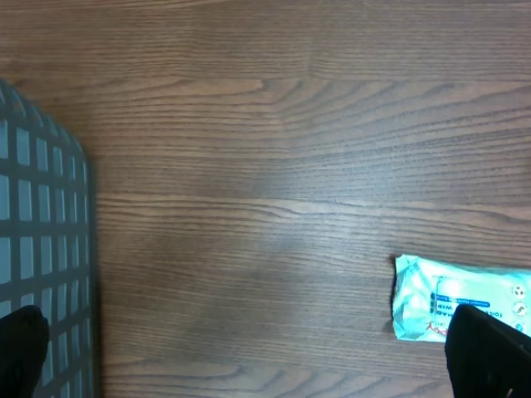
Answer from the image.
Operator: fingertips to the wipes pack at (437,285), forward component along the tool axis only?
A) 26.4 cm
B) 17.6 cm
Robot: B
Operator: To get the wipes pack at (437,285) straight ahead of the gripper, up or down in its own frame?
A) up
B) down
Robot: B
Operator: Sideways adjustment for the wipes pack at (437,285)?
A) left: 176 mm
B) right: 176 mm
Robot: B
